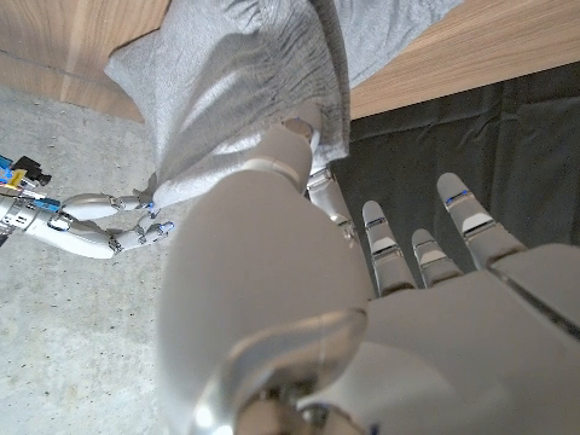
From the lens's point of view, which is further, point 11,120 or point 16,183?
point 11,120

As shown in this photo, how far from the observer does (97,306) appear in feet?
2.762

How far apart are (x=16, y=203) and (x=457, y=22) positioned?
0.623 m

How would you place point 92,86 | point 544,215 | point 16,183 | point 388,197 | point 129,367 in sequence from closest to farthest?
point 544,215, point 16,183, point 388,197, point 92,86, point 129,367

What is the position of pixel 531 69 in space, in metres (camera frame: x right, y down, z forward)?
(0.376, -0.212, 0.384)

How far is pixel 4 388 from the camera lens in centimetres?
74.5

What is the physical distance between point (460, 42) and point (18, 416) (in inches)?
48.27

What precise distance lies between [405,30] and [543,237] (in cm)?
34.1

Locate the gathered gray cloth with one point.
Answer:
[242,83]

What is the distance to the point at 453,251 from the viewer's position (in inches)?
17.98

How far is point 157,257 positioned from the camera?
930mm

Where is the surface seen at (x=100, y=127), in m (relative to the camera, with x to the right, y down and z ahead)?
(-0.523, -0.230, 0.838)

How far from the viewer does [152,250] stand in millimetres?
921

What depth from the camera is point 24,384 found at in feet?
2.510

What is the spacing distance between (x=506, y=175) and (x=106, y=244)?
0.666 meters

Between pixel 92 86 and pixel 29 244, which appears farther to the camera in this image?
pixel 29 244

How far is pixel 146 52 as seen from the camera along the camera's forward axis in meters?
0.426

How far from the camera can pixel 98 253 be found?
0.477m
